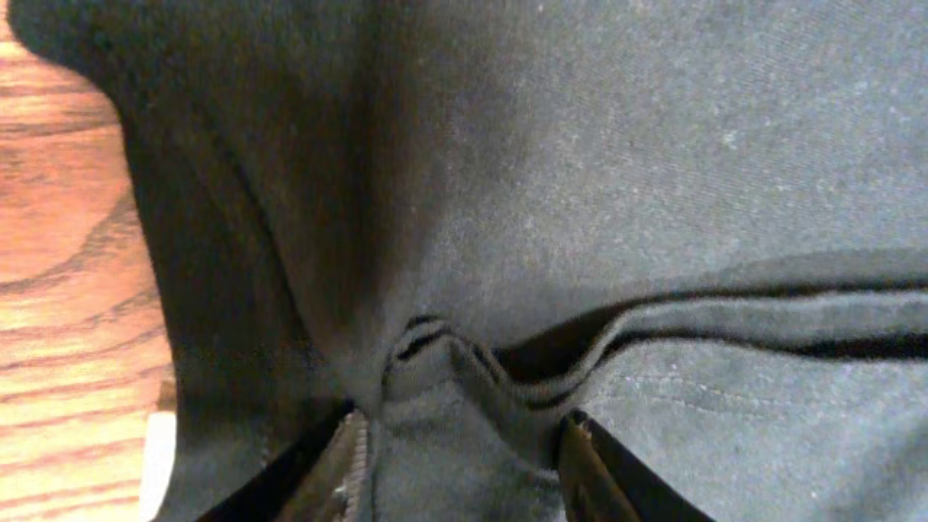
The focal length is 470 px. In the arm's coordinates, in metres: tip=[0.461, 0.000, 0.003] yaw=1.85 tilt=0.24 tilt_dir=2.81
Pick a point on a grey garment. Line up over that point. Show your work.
Grey garment: at (532, 168)
Spot straight below the gripper: (457, 412)
Error right in the image ≈ 0.014 m
Error up in the image ≈ 0.051 m
Image right, in the arm's axes = (cos(yaw), sin(yaw)) = (cos(1.85), sin(1.85)) = (-0.276, 0.961)
Image up, in the arm's axes = (-sin(yaw), cos(yaw)) = (-0.961, -0.276)
Move = error right × image right + error up × image up = 0.014 × (-0.276, 0.961) + 0.051 × (-0.961, -0.276) = (-0.053, -0.001) m
Goal = tip + move = (0.461, 0.000) + (-0.053, -0.001) = (0.408, -0.001) m
Distance to move = √((-0.053)² + (-0.001)²) = 0.053 m
Lined up before the move (within 0.02 m)? 0.053 ≥ 0.02, so no
